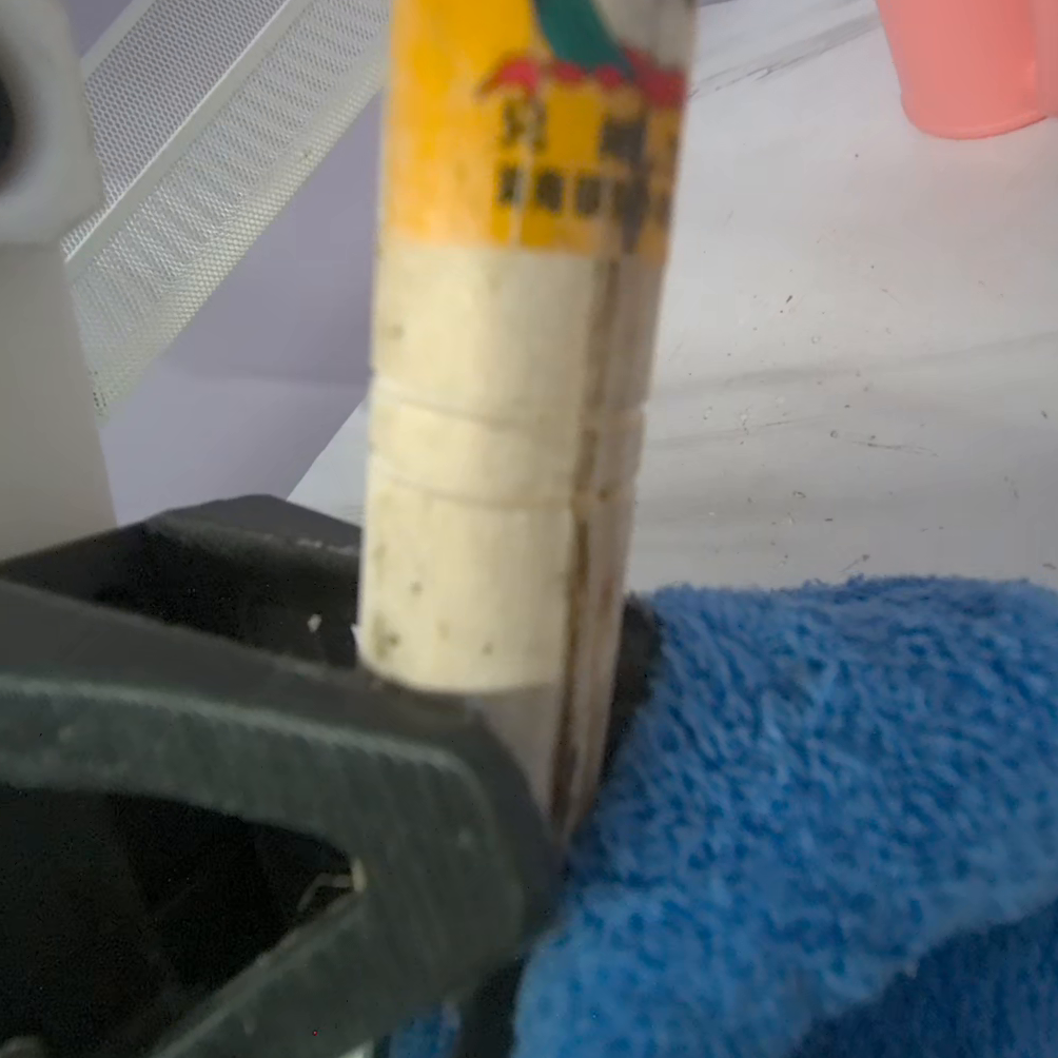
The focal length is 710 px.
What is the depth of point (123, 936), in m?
0.078
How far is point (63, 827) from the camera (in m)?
0.075
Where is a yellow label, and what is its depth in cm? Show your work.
Position in the image: (476, 168)
Opposite edges: (392, 51), (686, 76)
Size in pixels = sqrt((686 - 392)^2 + (76 - 51)^2) = 295 px
Real size: about 2.1 cm
Depth = focal length * real size / size in pixels = 710 * 2.1 / 295 = 5.1 cm
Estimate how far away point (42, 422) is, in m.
0.105
